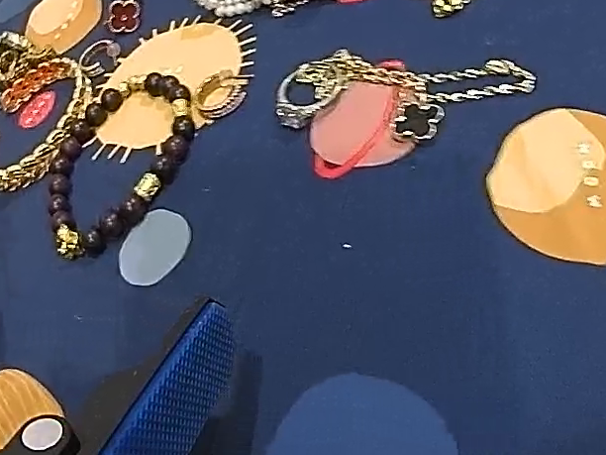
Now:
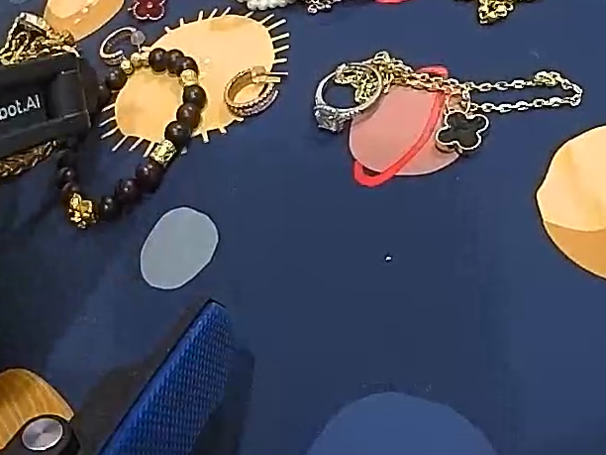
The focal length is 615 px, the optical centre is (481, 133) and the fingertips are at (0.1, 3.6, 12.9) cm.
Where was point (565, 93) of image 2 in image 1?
[516, 80]
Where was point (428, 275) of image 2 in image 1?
[384, 261]
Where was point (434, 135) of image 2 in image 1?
[390, 127]
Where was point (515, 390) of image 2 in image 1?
[469, 369]
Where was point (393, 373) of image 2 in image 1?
[354, 356]
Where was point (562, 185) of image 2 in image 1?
[512, 169]
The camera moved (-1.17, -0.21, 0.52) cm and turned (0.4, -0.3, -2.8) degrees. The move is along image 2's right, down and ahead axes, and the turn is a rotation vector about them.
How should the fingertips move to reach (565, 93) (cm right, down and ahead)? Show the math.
Same point in image 1: (516, 80)
Lens distortion: small
Without the rotation = (516, 80) rotated by (-0.4, 0.3, 2.8) degrees = (522, 86)
Shift in x = 522 - 565 = -43 px
Pixels from centre = 522 - 481 = 41 px
Depth = (focal length × move right - pixels from centre × move ahead) / shift = (615 × (-1.17) - 41 × 0.52) / (-43) = (-719.55 - 21.32) / (-43) = -740.87 / (-43) = 17.2 cm
Right of the camera = (x - centre x) × depth / focal length = (565 - 481) × 17.2 / 615 = 2.3 cm
Down from the camera = (y - centre y) × depth / focal length = (93 - 133) × 17.2 / 615 = -1.1 cm
Offset = (right, down, depth) - fingertips = (2.3, -1.1, 17.2) - (0.1, 3.6, 12.9) = (2.2, -4.7, 4.3) cm
Between the fingers? no
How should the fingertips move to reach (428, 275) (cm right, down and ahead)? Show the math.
Same point in image 1: (384, 261)
Lens distortion: small
Without the rotation = (384, 261) rotated by (-0.4, 0.3, 2.8) degrees = (381, 261)
Shift in x = 381 - 428 = -47 px
Pixels from centre = 381 - 481 = -100 px
Depth = (focal length × move right - pixels from centre × move ahead) / shift = (615 × (-1.17) - (-100) × 0.52) / (-47) = (-719.55 - (-52)) / (-47) = -667.55 / (-47) = 14.2 cm
Right of the camera = (x - centre x) × depth / focal length = (428 - 481) × 14.2 / 615 = -1.2 cm
Down from the camera = (y - centre y) × depth / focal length = (275 - 133) × 14.2 / 615 = 3.3 cm
Offset = (right, down, depth) - fingertips = (-1.2, 3.3, 14.2) - (0.1, 3.6, 12.9) = (-1.3, -0.3, 1.3) cm
Between the fingers? maybe
